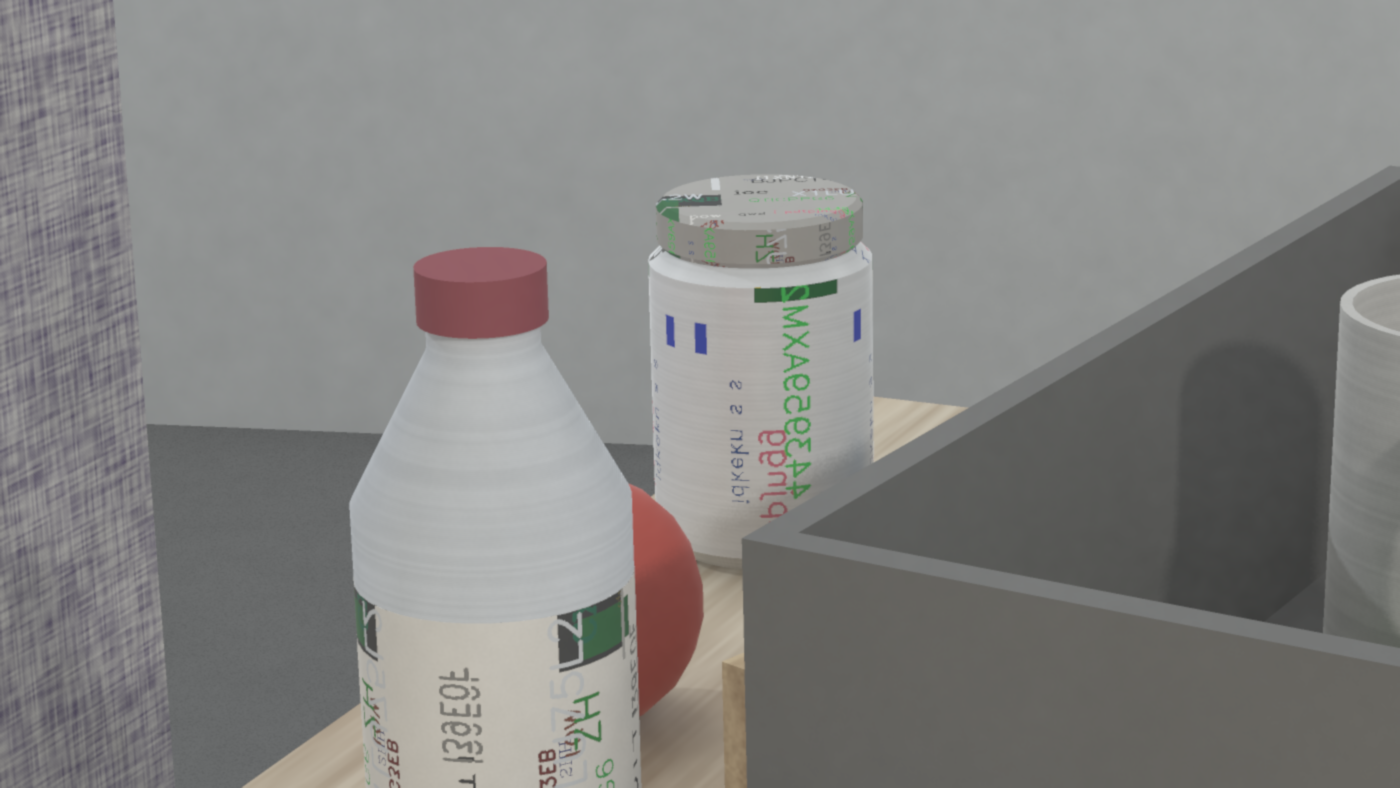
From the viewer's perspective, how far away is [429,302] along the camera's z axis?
0.732 m

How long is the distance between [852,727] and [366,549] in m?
0.117

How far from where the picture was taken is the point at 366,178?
131.97 inches

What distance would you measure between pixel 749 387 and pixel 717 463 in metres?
0.029

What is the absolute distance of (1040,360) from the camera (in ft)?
10.723

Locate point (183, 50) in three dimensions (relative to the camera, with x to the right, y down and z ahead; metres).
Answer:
(-0.526, -0.350, 3.349)

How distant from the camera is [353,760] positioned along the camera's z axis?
3.053 feet

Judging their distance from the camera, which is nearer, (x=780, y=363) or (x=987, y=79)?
(x=780, y=363)

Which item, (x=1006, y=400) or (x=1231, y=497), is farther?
(x=1231, y=497)

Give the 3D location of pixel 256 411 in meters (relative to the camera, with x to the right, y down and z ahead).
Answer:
(-0.466, 0.018, 3.455)

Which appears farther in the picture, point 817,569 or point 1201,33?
point 1201,33

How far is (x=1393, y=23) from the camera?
3100mm

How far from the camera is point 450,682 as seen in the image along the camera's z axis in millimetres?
737

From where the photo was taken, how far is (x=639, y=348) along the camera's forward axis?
3.349 metres

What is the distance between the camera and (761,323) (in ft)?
3.400

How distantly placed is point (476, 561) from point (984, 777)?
0.401 ft

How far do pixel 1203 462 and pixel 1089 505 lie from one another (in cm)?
7.5

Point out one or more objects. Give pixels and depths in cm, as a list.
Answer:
- jar (757, 352): 103.9 cm
